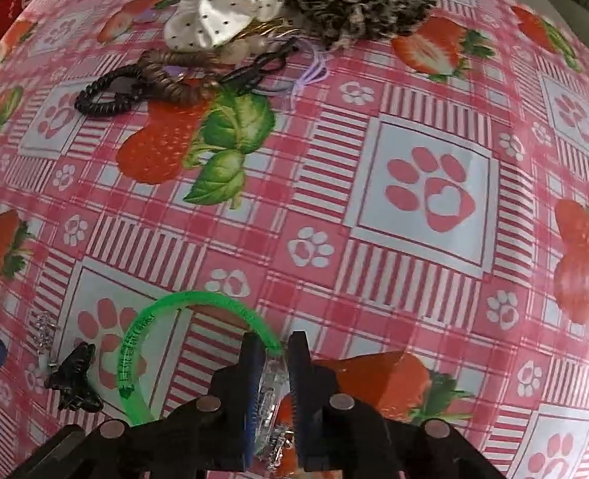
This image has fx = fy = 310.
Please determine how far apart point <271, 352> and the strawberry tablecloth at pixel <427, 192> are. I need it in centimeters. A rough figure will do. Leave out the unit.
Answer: 10
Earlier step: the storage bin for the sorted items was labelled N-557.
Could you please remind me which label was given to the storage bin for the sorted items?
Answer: The storage bin was labelled N-557.
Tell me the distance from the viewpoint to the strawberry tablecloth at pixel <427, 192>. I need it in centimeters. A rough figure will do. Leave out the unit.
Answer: 14
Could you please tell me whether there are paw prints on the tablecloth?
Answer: Yes, there are.
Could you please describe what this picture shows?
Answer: A black gripper is over a pink patterned tablecloth with strawberries and paw prints, with a green band, a small black clip-like item and a cluster of hair ties lying on it.
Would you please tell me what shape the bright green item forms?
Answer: It forms a curved, ring-like loop.
